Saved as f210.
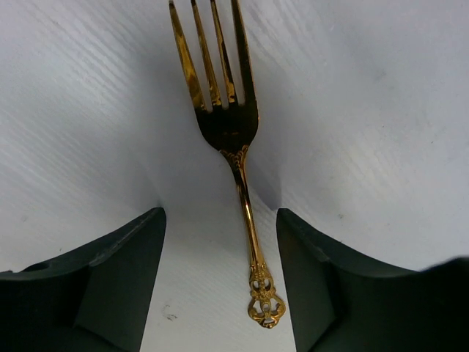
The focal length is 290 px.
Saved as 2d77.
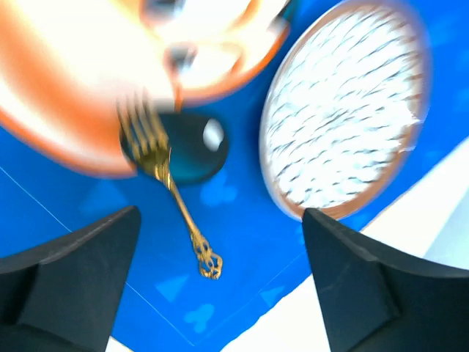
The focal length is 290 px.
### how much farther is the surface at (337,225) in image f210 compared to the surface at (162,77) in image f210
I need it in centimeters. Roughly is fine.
5cm.

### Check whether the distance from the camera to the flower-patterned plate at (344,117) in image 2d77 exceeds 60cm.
Nope.

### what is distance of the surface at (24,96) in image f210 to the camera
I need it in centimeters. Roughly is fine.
11cm.

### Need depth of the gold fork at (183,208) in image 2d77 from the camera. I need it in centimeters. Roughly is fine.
25cm.

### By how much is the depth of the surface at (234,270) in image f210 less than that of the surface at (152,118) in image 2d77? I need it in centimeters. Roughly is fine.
4cm.

